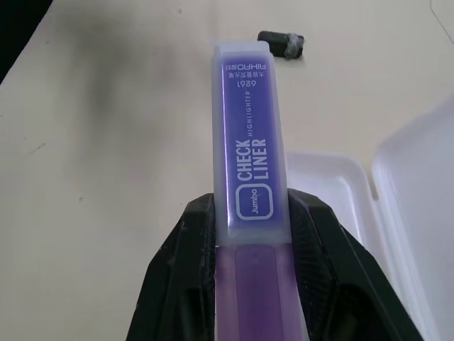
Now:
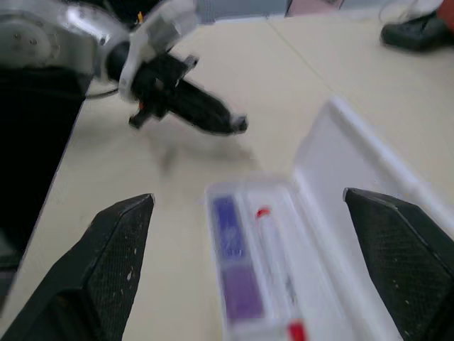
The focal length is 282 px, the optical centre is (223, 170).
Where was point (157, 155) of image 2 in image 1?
[156, 68]
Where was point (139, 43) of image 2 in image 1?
out of view
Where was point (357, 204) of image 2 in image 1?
on the gripper
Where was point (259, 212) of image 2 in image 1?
hidden
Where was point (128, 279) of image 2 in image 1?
on the gripper
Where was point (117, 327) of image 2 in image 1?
on the gripper
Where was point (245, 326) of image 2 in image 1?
out of view
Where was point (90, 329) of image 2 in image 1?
on the gripper
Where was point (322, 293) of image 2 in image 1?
out of view
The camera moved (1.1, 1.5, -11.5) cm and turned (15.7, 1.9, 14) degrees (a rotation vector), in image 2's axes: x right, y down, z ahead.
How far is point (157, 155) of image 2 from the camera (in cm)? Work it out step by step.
In image 1: (156, 68)
Lens distortion: small
Corrected for the turn = (156, 68) rotated by (-15.7, -1.9, -14) degrees = (137, 167)
Disparity in x = 137 - 157 = -20 px
Pixels from centre = 137 - 223 = -86 px
Depth = (focal length · move right - pixels from centre · move ahead) / disparity = (282 · 1.1 - (-86) · (-11.5)) / (-20) = (310.2 - 989) / (-20) = -678.8 / (-20) = 33.9 cm
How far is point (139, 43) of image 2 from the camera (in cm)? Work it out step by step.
In image 1: out of view, so can't triangulate
Estimated depth ≈ 23.3 cm
